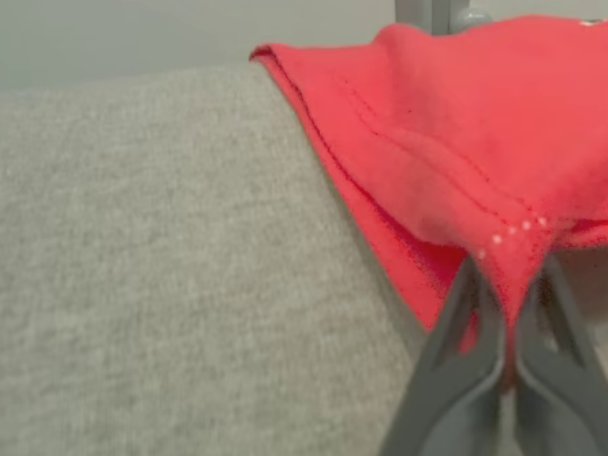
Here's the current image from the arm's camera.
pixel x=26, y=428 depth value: 12 centimeters.
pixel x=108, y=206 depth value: 16 centimeters.
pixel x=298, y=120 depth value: 18 centimeters.
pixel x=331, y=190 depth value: 15 centimeters.
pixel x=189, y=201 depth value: 16 centimeters.
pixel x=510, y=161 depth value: 12 centimeters.
